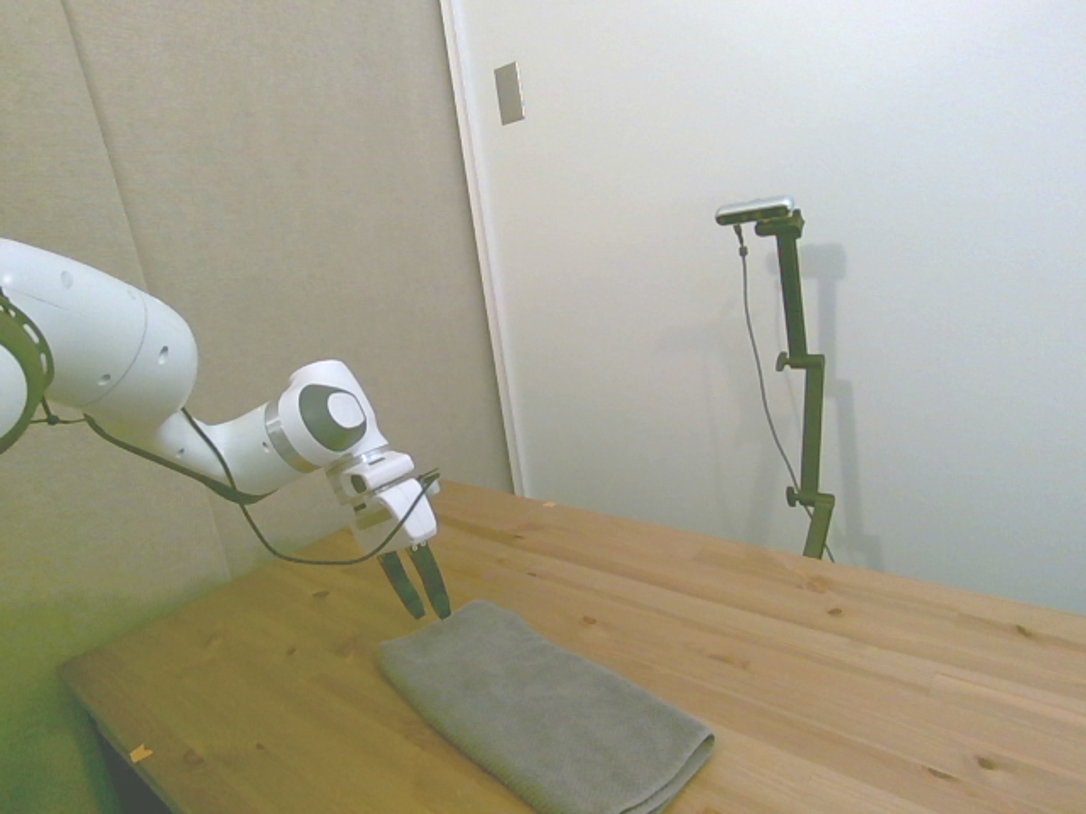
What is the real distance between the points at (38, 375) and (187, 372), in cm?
14.8
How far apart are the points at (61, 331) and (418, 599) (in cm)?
54.6
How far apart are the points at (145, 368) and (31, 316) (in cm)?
8.6
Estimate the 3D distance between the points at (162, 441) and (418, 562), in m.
0.308
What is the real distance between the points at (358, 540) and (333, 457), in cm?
20.3
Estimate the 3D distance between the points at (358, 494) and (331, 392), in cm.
13.0
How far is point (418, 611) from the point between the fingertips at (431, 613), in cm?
4.0
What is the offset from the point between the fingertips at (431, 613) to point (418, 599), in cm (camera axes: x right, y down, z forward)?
-2.4, -0.7, 3.6
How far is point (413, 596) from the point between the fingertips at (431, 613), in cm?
4.7
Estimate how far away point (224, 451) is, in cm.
74.1
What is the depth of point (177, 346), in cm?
55.6
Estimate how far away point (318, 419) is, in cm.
72.9
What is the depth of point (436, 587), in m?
0.812
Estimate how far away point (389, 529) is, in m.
0.811
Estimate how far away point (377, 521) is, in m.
0.834
